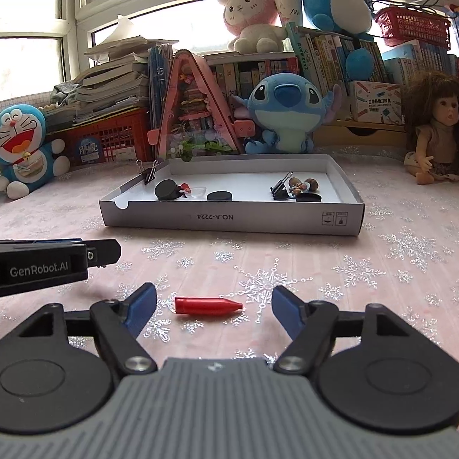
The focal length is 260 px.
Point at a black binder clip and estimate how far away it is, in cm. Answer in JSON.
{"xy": [279, 190], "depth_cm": 33.2}
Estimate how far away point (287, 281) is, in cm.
19.6
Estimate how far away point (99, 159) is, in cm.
63.8
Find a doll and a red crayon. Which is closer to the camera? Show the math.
Doll: at (434, 134), depth ~ 36.2 cm
Red crayon: at (194, 306), depth ~ 16.9 cm
Compare the depths: 16.9 < 36.2
Closer: red crayon
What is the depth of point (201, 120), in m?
0.481
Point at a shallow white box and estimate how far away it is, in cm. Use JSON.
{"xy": [249, 176], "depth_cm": 43.8}
